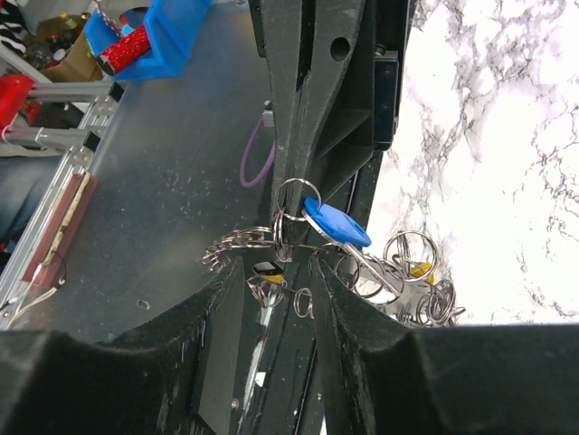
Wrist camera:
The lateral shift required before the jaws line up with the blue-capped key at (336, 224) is 2.5 cm right.
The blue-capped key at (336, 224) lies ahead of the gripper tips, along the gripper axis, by 1.2 cm.
